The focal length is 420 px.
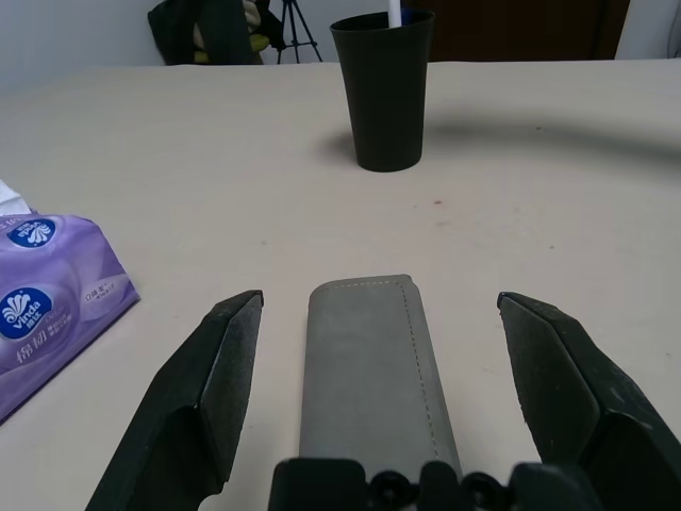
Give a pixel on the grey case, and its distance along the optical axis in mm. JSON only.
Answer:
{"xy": [367, 374], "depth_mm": 173}

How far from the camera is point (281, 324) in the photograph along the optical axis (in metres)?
0.238

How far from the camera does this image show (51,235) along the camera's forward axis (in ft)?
0.726

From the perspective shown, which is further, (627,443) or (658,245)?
(658,245)

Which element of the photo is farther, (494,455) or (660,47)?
(660,47)

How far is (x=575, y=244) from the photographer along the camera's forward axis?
0.861ft

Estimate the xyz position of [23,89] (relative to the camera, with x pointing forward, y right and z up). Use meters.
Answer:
(0.903, -0.690, 0.362)

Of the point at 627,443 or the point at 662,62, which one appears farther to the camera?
the point at 662,62

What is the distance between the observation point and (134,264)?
306 mm

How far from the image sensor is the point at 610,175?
32.3cm

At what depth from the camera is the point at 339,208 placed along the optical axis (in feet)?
1.093

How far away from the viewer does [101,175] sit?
45.1cm

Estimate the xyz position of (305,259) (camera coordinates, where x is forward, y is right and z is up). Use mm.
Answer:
(285, -24, -2)

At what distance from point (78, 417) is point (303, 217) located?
194 mm

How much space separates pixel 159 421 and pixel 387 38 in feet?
0.979

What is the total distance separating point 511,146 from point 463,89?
185mm

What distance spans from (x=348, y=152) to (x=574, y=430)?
0.367m

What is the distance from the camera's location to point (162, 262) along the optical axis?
0.304m
